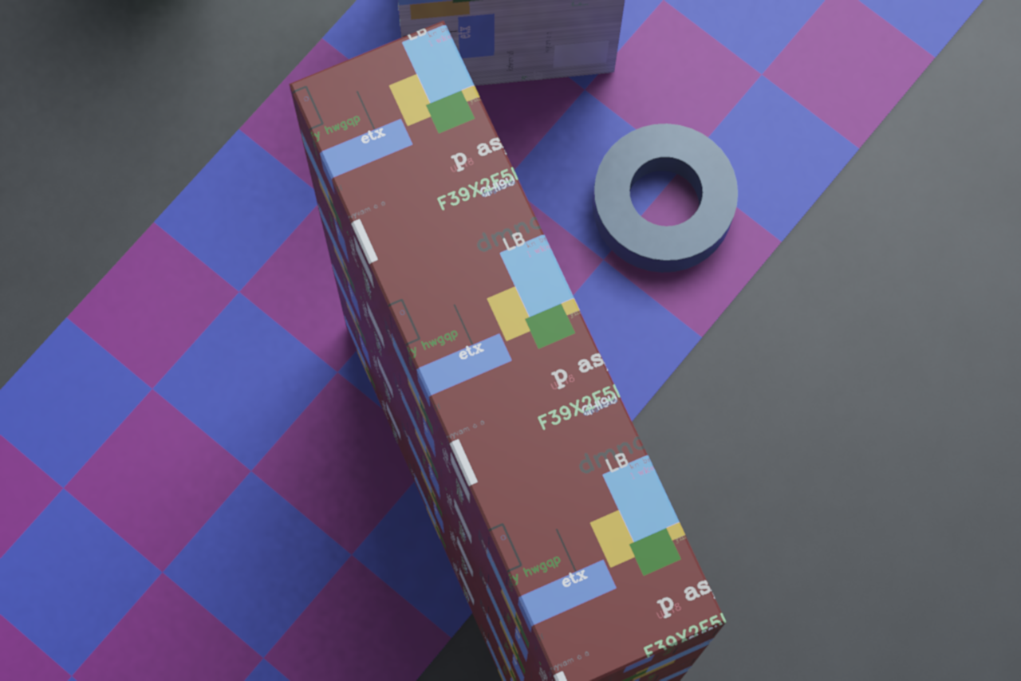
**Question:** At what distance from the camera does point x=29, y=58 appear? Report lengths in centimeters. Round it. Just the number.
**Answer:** 99

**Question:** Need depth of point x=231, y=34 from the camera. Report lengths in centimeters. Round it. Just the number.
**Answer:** 100

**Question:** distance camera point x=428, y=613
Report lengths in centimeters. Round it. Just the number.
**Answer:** 93

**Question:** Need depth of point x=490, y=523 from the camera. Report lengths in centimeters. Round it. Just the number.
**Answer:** 65

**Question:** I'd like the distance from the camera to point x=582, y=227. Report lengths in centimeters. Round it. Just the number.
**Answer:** 98

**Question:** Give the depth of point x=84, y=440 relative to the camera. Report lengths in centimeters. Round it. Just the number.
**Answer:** 95

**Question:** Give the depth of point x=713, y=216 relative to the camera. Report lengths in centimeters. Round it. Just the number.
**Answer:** 96

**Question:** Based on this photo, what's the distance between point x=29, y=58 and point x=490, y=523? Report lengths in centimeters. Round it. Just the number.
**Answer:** 44

